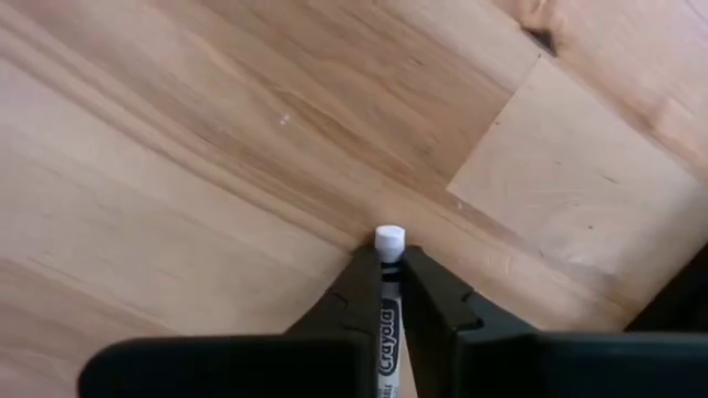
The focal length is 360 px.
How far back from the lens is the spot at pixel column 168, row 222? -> Approximately 3.6 inches.
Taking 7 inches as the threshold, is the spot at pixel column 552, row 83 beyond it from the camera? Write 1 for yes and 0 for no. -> 0
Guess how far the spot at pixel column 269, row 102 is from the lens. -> Approximately 3.3 inches.
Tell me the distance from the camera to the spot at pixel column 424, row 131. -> Approximately 3.6 inches.
